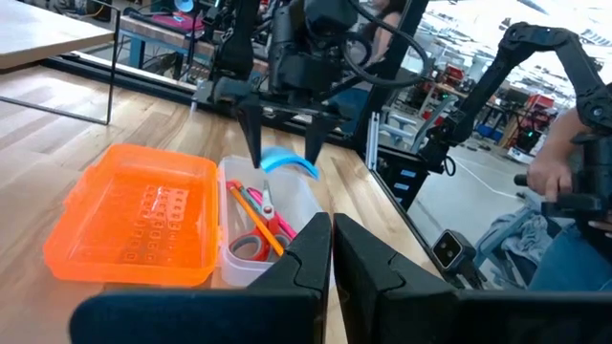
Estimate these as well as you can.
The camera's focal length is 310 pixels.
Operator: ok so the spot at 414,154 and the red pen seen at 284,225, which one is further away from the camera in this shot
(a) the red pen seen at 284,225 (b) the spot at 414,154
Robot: (b) the spot at 414,154
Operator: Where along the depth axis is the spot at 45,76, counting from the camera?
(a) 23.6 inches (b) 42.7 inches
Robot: (a) 23.6 inches
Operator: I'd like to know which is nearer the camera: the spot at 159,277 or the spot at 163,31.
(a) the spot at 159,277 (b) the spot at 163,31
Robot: (a) the spot at 159,277
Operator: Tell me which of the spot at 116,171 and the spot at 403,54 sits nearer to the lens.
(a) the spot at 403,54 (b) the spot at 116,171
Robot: (b) the spot at 116,171
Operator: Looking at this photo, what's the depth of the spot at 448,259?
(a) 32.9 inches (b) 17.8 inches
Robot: (b) 17.8 inches
